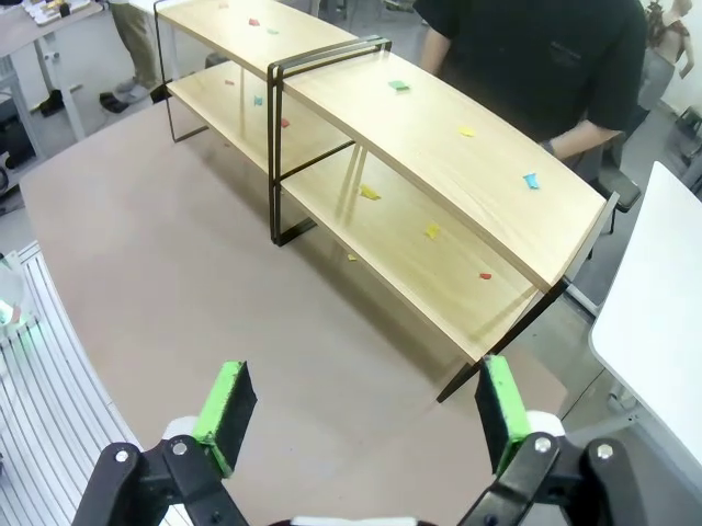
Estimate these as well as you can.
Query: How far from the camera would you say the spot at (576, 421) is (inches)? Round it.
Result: approximately 53in
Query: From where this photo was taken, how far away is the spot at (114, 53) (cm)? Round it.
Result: approximately 278cm
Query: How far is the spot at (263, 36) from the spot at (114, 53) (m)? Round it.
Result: approximately 3.44m
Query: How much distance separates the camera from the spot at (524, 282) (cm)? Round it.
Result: approximately 55cm
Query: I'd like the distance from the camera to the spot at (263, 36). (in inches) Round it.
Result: approximately 21in
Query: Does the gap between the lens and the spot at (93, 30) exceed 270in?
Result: no
